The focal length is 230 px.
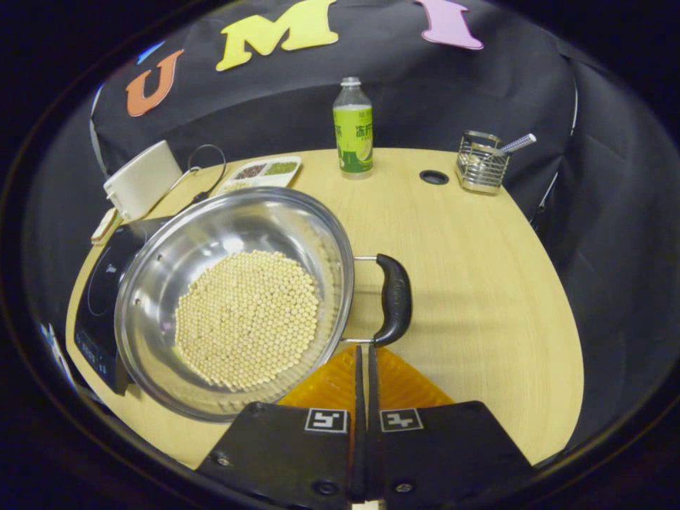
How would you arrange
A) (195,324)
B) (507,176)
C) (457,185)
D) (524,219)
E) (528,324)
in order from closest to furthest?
(528,324) < (195,324) < (524,219) < (457,185) < (507,176)

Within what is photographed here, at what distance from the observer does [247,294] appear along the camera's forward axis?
9.23 inches

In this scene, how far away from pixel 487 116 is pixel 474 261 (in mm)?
582

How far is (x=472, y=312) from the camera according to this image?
20.0 centimetres

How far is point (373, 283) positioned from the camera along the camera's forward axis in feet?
0.79

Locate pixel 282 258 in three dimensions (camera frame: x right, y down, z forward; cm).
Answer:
(-6.6, 0.5, 25.7)

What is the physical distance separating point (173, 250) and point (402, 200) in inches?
13.70

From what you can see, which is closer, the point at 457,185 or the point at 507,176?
the point at 457,185

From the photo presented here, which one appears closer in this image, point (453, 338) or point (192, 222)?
point (453, 338)

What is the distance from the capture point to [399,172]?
1.337ft

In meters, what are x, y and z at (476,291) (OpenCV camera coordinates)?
(0.149, 0.045, 0.216)

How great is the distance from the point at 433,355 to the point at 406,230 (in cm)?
18.4

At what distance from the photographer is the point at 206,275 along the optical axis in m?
0.25

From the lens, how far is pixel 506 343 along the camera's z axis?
6.56 inches

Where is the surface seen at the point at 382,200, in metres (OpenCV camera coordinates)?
(0.065, -0.098, 0.347)

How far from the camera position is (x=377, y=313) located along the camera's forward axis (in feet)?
0.71

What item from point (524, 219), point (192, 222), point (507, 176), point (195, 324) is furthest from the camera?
point (507, 176)

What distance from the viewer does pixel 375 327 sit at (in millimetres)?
206

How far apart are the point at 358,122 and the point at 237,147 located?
0.52 metres

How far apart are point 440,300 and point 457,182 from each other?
11.29 inches

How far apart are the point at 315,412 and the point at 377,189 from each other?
370mm

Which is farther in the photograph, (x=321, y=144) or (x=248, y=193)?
(x=321, y=144)

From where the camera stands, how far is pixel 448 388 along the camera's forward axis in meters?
0.15
